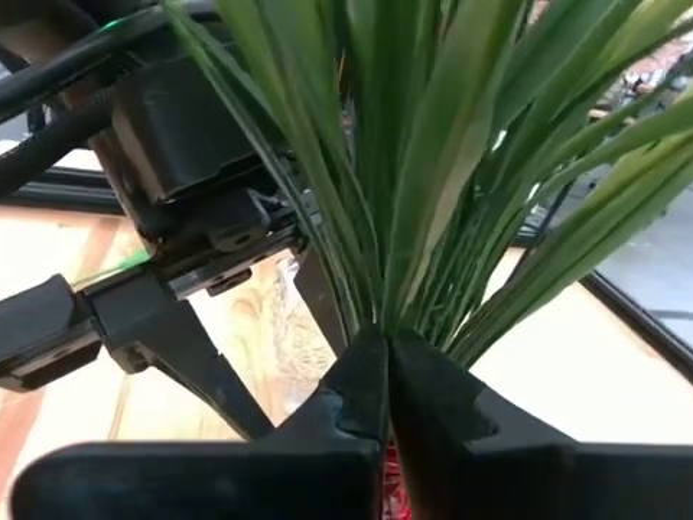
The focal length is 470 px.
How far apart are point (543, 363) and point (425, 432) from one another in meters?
0.39

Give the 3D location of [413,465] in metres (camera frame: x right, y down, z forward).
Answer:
(0.011, 0.035, 0.079)

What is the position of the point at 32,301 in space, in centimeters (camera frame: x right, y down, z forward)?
(-9.7, 1.3, 14.2)

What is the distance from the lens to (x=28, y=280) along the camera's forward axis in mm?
373

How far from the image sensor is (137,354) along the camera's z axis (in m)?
0.16

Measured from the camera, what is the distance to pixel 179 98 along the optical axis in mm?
127

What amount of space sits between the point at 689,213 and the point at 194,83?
4927 mm

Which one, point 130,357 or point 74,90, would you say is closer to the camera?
point 74,90

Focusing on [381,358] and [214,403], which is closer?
[381,358]

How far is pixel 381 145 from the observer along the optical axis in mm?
95

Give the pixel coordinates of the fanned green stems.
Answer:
(458,174)

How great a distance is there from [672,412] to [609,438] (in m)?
0.09

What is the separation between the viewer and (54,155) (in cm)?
12.6

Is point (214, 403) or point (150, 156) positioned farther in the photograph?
point (214, 403)

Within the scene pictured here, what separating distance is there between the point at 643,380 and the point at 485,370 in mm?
159

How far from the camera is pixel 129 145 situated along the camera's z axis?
13.2 centimetres

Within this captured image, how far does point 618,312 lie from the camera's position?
518mm

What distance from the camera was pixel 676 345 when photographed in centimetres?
45.6
